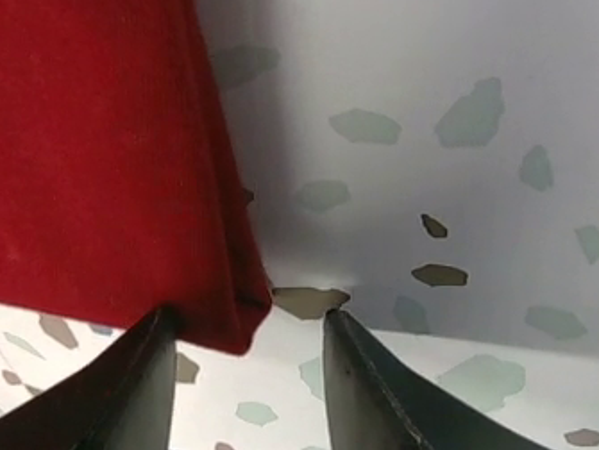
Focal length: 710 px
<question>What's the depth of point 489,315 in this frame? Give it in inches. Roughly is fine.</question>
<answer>Its depth is about 5 inches.</answer>
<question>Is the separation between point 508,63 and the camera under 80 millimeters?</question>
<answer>no</answer>
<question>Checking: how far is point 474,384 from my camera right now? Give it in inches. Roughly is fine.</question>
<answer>Its depth is about 6 inches.</answer>
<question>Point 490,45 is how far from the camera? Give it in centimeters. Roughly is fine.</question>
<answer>The depth is 10 centimeters.</answer>
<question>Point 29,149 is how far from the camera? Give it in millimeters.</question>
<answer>Depth: 131 millimeters.</answer>
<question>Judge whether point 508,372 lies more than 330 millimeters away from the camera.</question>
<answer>no</answer>
